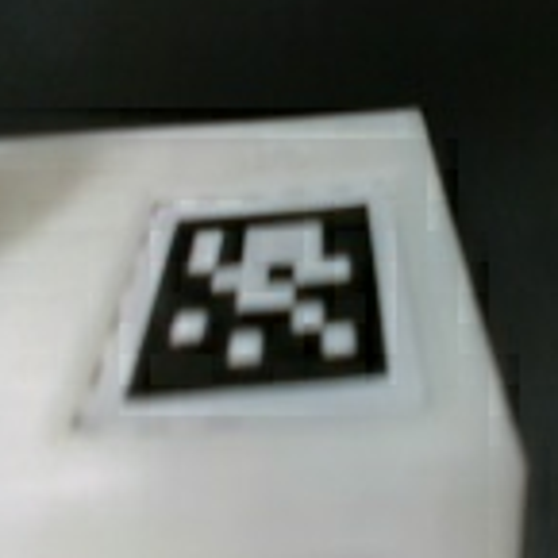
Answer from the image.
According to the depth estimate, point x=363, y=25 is nine centimetres from the camera.
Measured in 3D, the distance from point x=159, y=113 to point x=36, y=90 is two centimetres.
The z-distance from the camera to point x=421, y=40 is nine centimetres.
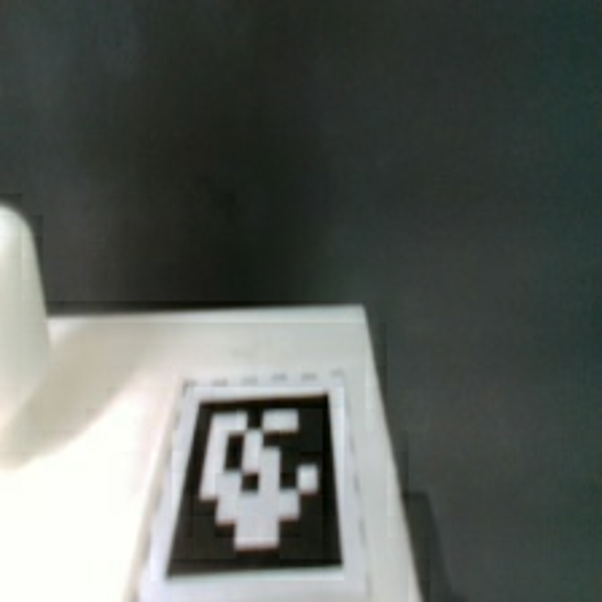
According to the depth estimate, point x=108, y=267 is fourteen centimetres from the camera.
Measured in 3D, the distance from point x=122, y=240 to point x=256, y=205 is four centimetres.
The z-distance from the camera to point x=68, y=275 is fourteen centimetres.
